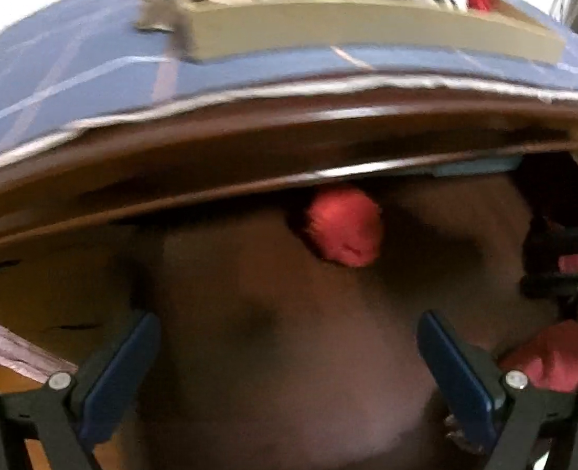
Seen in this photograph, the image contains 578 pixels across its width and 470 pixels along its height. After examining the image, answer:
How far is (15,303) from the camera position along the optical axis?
0.890 ft

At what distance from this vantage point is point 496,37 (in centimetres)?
15.6

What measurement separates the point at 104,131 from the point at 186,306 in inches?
5.60

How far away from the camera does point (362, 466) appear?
16.4 cm

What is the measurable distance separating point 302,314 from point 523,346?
0.590 ft

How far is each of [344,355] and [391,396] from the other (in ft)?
0.144

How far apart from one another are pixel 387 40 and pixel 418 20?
24 millimetres

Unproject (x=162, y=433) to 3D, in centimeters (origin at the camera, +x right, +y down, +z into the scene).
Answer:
(-8.2, 13.1, 17.2)

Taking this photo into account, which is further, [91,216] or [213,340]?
[213,340]

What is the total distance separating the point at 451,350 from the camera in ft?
0.270

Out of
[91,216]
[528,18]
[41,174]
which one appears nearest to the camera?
[41,174]

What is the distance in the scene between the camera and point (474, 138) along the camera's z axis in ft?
0.544

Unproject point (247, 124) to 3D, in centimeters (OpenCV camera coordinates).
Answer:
(-1.7, -4.4, 12.3)

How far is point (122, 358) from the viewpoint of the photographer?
79mm

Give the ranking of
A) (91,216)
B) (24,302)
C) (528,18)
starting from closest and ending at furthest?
(91,216), (528,18), (24,302)

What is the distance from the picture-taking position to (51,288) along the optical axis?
0.254m

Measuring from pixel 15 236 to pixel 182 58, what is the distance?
14.4cm

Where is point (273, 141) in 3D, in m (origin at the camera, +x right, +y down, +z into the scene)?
(-0.007, -0.039, 0.131)

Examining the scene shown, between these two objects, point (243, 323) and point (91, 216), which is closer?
point (91, 216)

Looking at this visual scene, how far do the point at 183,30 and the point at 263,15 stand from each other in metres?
0.071

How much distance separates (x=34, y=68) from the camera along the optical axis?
166 mm

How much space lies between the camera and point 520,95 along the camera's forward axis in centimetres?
14.5
